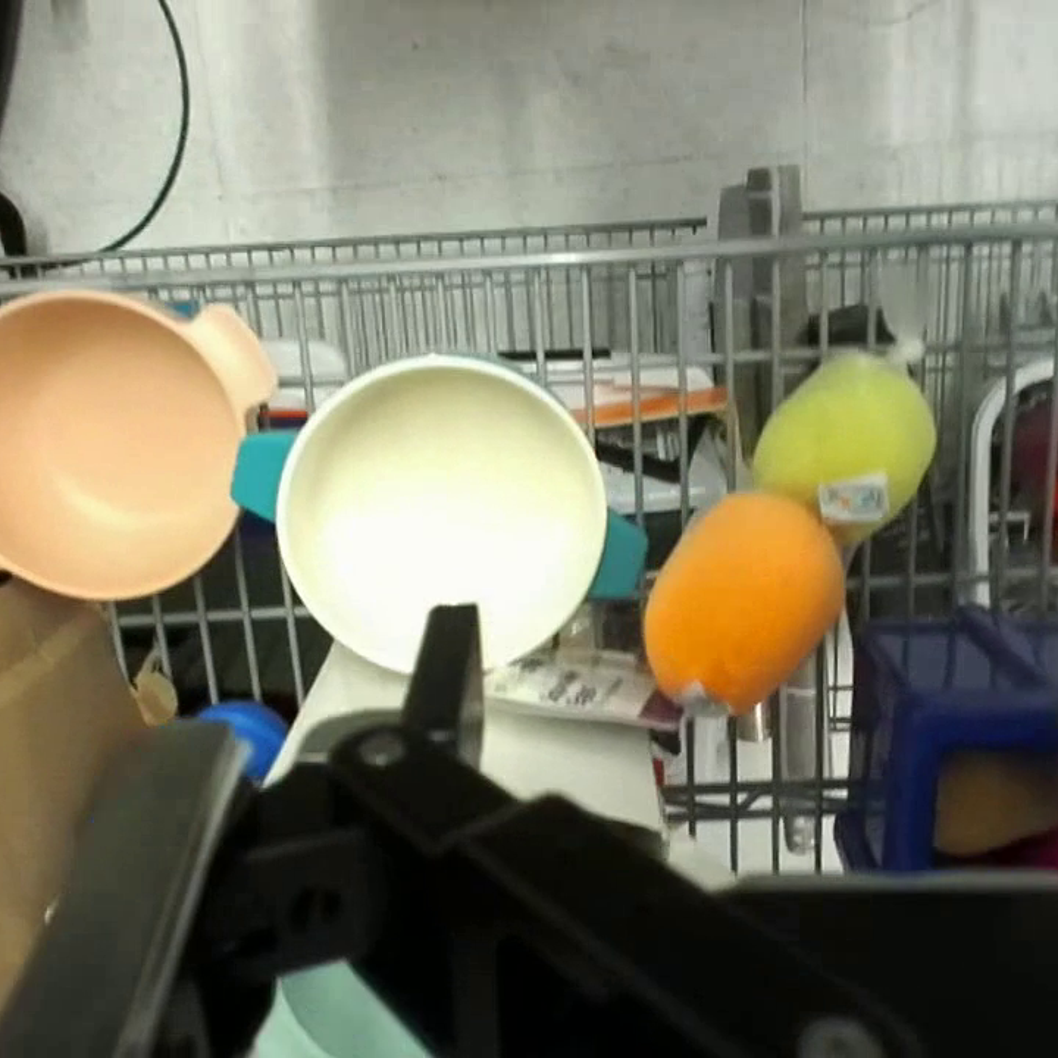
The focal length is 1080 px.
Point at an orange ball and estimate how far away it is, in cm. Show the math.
Position in the image: (747, 589)
Opposite edges: (664, 692), (813, 515)
Apparent size = √((813 - 664)² + (692 - 515)²) = 231 px
Real size ≈ 8.2 cm
Distance from the camera = focal length · real size / apparent size = 1080 · 8.2 / 231 = 38.3 cm
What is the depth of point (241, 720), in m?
0.454
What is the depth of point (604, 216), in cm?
111.9
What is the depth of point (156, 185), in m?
1.122
